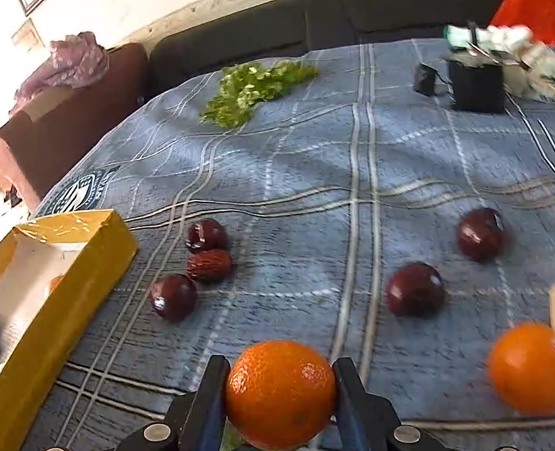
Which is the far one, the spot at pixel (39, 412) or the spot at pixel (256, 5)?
The spot at pixel (256, 5)
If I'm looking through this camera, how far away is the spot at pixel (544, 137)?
~21.9 centimetres
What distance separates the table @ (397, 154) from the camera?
~25.6 centimetres
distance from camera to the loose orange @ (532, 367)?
~9.0 centimetres
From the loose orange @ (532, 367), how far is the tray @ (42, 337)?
~26.1 centimetres
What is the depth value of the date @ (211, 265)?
~21.2 centimetres
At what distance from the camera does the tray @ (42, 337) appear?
~18.4 centimetres
